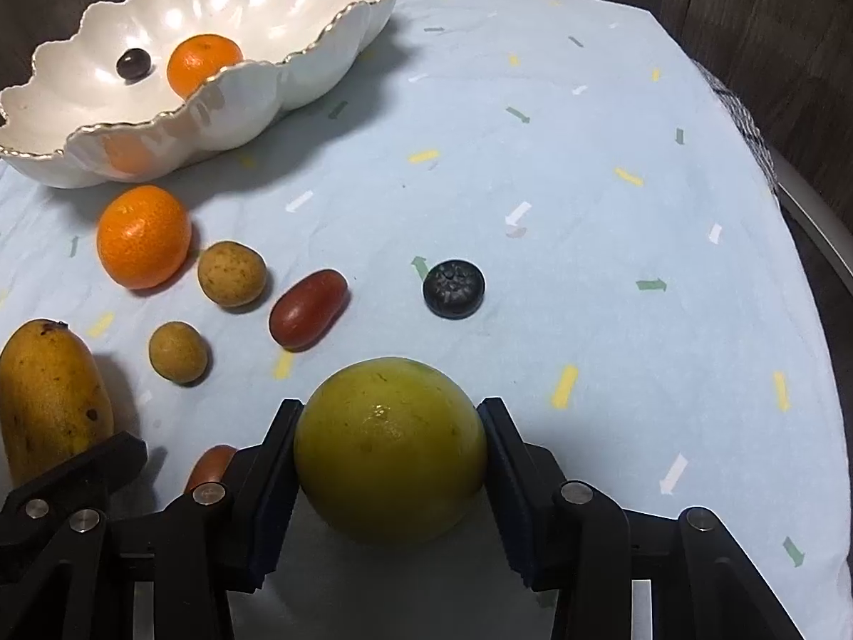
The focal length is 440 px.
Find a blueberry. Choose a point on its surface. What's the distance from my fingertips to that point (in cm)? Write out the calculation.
Where the fingertips would meet: at (392, 416), depth ≈ 12.9 cm
Blueberry: at (453, 287), depth ≈ 14.9 cm
Forward = object depth − fingertip depth = 14.9 − 12.9 = 2.0 cm
Right of the fingertips ≈ 2.1 cm
Down from the fingertips ≈ -3.9 cm
Total distance = √(forward² + right² + down²) = √(2.0² + 2.1² + (-3.9)²) = 4.9 cm
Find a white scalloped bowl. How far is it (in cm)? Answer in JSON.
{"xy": [298, 11], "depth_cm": 28.3}
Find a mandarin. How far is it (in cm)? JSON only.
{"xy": [144, 232], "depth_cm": 15.7}
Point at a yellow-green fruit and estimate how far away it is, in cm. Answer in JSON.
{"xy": [390, 445], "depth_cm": 8.4}
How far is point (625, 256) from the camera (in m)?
0.157
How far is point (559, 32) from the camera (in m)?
0.260
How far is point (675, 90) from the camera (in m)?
0.211
